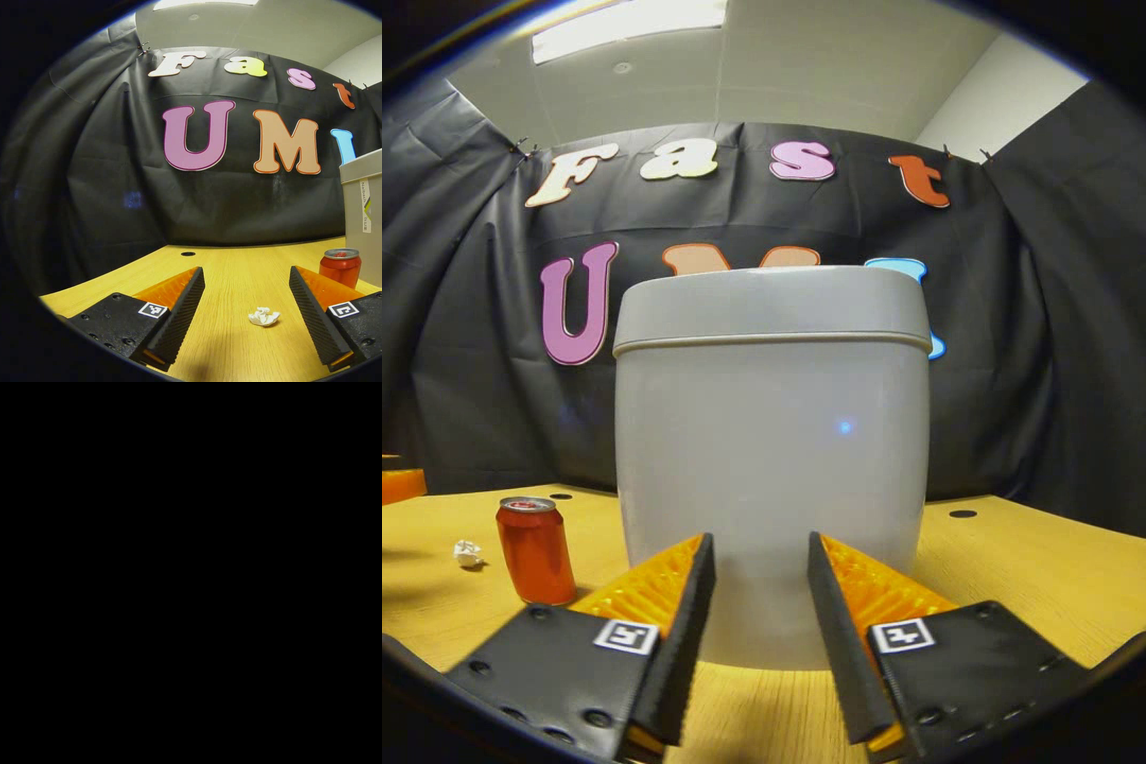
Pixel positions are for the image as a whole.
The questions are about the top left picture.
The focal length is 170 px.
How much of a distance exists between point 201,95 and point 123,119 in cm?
34.5

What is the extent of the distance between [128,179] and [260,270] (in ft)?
1.921

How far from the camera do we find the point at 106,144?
0.604m

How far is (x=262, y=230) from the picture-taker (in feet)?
1.902

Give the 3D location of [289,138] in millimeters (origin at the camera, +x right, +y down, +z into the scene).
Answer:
(373, -248, 555)

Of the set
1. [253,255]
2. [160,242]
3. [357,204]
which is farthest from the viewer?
[160,242]

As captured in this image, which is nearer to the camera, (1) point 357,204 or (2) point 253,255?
(1) point 357,204

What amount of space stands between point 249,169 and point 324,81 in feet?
2.611

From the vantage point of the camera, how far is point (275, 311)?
0.167 meters

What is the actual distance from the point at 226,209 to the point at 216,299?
0.400 metres

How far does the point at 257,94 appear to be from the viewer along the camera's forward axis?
574 millimetres

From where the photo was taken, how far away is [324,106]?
0.533m

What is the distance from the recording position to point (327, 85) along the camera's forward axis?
20.83 inches

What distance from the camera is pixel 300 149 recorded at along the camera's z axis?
1.819 ft

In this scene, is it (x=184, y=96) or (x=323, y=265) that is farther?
(x=184, y=96)

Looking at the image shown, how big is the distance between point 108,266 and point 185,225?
0.374 metres

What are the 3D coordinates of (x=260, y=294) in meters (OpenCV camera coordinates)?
(0.109, 0.213, 0.231)

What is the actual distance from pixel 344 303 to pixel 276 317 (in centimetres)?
15.9

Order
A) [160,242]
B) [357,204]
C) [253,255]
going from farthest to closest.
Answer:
[160,242], [253,255], [357,204]

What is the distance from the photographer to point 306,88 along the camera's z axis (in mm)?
551

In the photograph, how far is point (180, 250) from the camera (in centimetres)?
61.4

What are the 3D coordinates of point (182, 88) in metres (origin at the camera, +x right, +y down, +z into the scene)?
(-0.080, -0.508, 0.633)

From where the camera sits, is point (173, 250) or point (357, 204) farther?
point (173, 250)
